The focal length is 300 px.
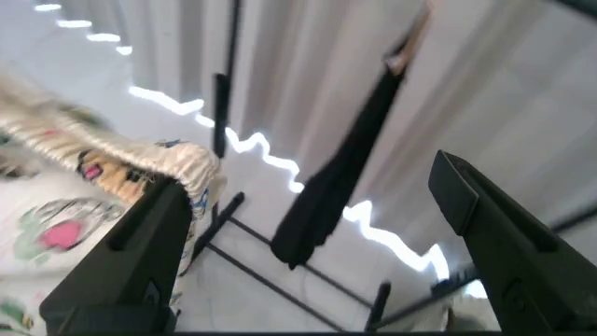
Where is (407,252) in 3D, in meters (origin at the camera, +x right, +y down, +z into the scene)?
(0.508, 0.375, 1.365)

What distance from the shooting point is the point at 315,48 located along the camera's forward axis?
108.7 centimetres

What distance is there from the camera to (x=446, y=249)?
1.355m

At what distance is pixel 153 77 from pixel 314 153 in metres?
0.977

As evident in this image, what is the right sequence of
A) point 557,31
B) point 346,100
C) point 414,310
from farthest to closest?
point 346,100, point 414,310, point 557,31

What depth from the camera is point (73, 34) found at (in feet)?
5.422

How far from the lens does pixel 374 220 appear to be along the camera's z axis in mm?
1410

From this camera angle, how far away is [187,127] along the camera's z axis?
1494 millimetres

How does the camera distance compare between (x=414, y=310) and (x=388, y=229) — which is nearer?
(x=414, y=310)

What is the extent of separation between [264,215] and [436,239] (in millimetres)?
776

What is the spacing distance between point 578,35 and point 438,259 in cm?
99.5

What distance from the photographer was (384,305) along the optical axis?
1200 mm

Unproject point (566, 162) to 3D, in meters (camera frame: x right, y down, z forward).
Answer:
(0.813, -0.022, 0.887)

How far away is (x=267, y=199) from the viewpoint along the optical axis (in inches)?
53.87

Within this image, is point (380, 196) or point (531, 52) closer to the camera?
point (531, 52)

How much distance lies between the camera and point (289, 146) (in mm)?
1476

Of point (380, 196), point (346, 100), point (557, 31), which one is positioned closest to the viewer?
point (557, 31)

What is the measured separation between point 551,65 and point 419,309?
2.433 feet

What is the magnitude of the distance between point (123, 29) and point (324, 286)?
1630 mm

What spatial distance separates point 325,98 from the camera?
1198mm

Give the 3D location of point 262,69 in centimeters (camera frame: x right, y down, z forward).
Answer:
(-14.0, -42.6, 127.6)

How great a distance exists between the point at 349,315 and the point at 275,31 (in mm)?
1126

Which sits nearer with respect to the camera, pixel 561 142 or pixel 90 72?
pixel 561 142
